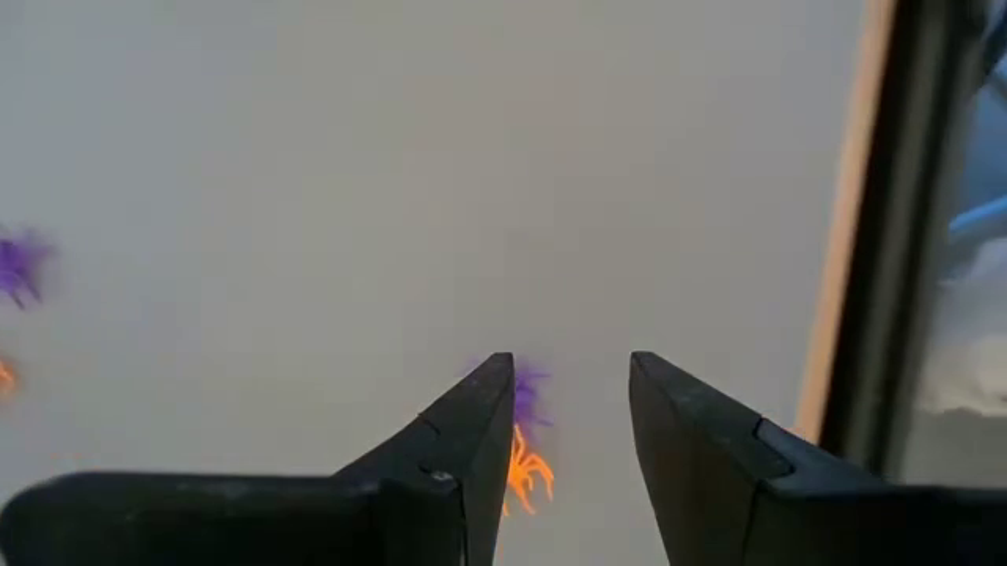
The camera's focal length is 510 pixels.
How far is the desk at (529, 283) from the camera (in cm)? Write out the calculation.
True size ~ 28.5 cm
Opposite edges: (46, 283), (817, 283)
Apparent size = 817 - 46 = 771 px
Depth = focal length * true size / apparent size = 510 * 28.5 / 771 = 18.9 cm
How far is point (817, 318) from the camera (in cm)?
17.4
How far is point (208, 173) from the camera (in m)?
0.19
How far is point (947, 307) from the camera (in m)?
0.17
